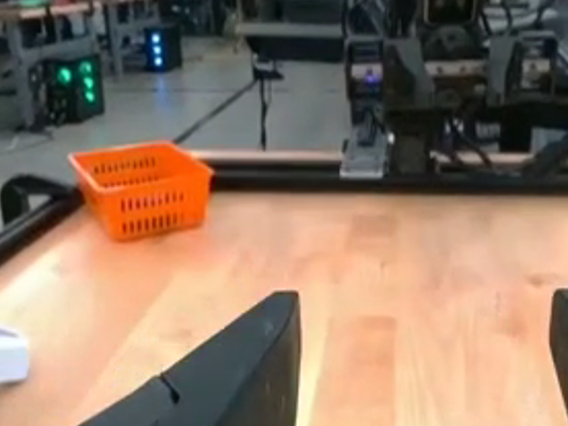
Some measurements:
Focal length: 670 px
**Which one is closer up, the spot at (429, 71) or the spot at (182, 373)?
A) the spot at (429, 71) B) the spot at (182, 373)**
B

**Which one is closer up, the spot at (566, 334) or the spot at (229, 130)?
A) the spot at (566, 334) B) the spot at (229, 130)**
A

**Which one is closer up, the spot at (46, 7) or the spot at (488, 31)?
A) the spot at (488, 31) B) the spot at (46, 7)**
A

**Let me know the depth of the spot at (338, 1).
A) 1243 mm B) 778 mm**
A

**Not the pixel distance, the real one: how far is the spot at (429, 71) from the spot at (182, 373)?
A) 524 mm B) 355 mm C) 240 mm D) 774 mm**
A

